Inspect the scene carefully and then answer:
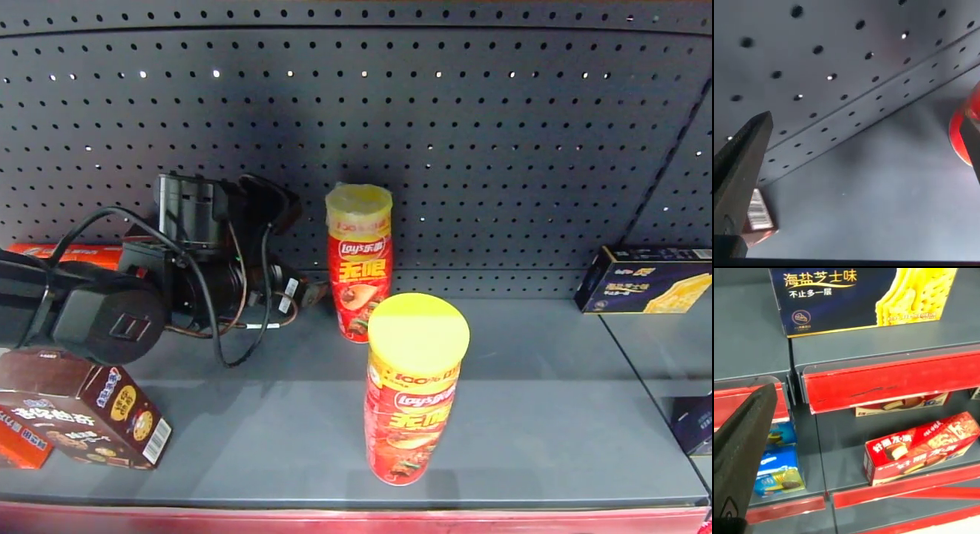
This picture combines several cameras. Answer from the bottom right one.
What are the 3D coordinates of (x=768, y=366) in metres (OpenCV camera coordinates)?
(-0.063, -0.028, 0.219)

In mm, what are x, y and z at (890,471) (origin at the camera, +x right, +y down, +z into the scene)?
(80, 130, 493)

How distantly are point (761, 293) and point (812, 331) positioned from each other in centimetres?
8.2

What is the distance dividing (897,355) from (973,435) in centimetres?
34.6

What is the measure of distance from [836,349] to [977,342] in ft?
0.417

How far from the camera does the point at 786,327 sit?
227 mm

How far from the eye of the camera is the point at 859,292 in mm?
210

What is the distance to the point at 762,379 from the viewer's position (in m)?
0.218

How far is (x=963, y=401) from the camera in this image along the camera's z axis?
639 millimetres

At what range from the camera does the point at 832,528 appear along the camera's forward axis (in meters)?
0.719

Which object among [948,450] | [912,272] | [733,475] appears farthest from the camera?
[948,450]

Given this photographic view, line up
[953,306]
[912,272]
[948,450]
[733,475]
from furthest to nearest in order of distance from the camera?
1. [948,450]
2. [953,306]
3. [912,272]
4. [733,475]

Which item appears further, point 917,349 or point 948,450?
point 948,450

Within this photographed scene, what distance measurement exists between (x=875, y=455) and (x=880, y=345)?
0.284 meters

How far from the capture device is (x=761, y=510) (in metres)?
0.527

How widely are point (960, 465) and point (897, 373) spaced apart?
1.362ft

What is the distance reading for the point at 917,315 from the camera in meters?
0.239

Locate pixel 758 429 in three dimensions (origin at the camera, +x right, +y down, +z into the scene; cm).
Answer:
(-3.1, 1.0, 9.7)

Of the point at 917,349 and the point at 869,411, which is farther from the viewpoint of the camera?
the point at 869,411

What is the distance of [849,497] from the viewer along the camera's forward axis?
54.6 cm

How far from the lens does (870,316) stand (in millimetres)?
232

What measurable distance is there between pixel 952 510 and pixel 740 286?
32.92 inches

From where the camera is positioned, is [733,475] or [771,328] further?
[771,328]
